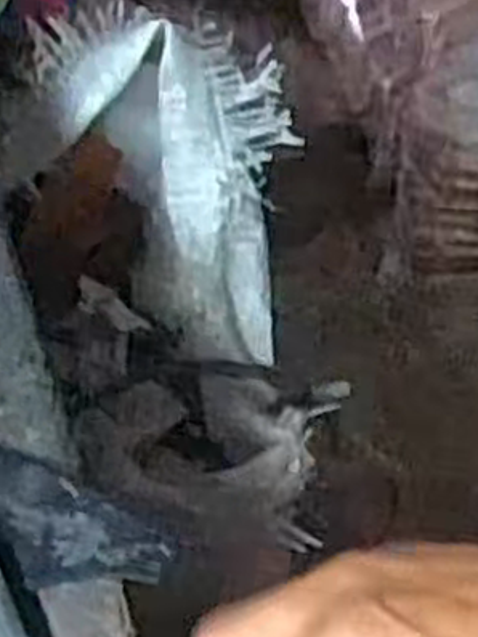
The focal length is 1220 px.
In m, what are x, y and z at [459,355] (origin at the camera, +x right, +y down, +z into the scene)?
(0.264, 0.047, 1.520)

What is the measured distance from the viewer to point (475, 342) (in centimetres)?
153.0

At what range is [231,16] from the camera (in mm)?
1739

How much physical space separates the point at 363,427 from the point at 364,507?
0.318ft

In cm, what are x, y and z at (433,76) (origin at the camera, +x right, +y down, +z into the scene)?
(22.3, -27.9, 148.9)

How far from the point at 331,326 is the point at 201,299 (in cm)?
81.2

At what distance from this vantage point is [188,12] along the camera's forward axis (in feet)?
5.711

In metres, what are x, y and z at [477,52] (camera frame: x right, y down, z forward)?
(0.258, -0.290, 1.414)

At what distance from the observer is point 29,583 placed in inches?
16.03

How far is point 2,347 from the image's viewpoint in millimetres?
473

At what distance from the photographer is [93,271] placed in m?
0.826

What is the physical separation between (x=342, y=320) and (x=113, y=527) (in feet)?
3.739

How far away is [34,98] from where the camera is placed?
72.1 cm

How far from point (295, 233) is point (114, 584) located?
121.8cm

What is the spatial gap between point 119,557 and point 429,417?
1115 mm

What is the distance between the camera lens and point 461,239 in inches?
57.58

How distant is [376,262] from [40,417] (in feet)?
3.705

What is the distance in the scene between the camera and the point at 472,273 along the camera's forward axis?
1504mm
